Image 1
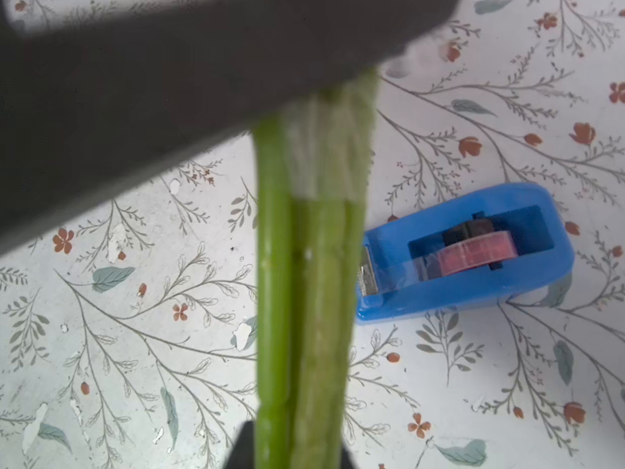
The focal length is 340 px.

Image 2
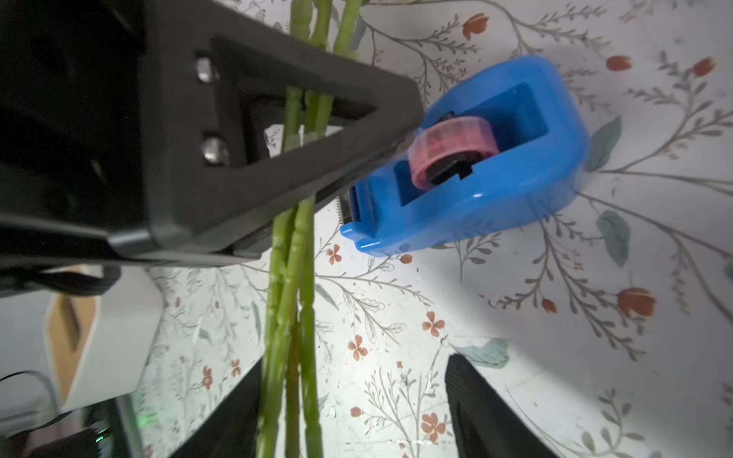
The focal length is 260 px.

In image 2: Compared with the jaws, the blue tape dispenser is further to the right in the image.
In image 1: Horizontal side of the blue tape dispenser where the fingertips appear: left
